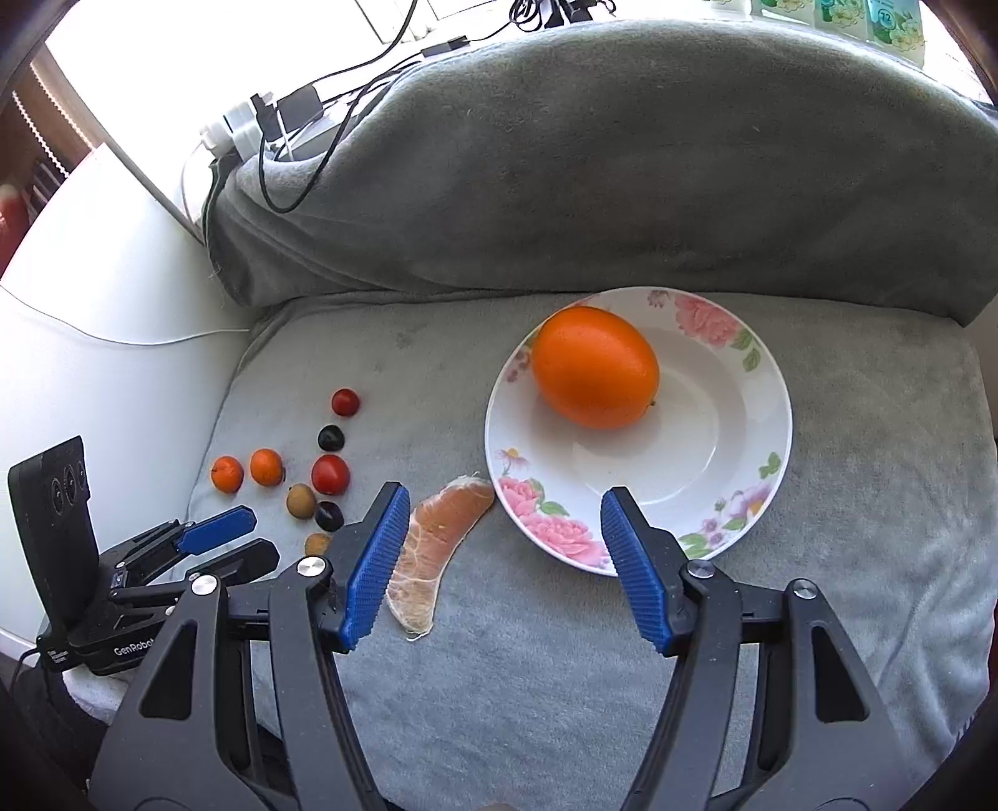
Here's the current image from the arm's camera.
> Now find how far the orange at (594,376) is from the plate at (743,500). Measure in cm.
around 10.3 cm
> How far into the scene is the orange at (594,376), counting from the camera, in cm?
around 19.4 cm
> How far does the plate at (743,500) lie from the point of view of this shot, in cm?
around 16.3 cm
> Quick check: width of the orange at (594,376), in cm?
around 7.4 cm
